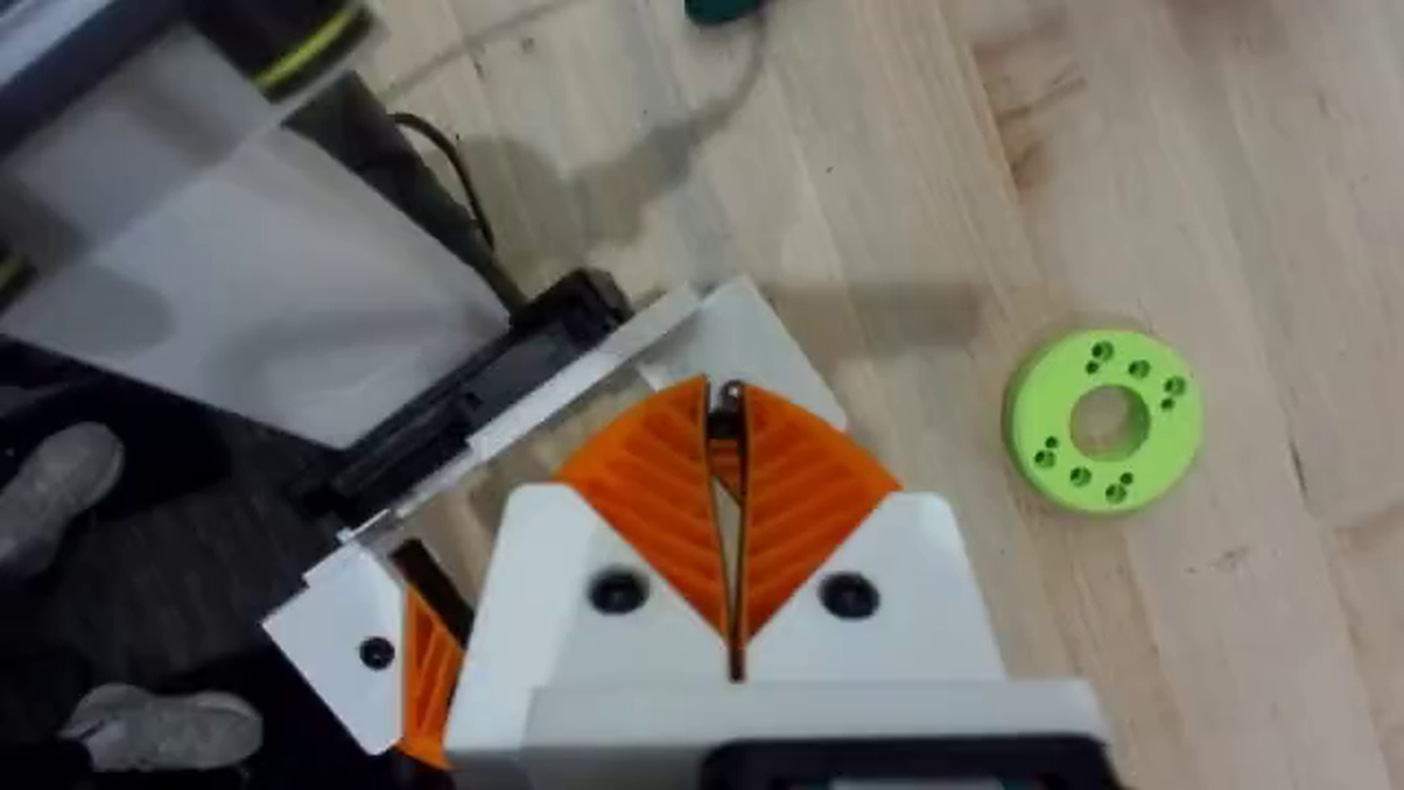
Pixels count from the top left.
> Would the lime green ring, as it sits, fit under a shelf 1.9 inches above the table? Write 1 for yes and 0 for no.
1
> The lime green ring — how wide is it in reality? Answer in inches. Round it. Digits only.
4
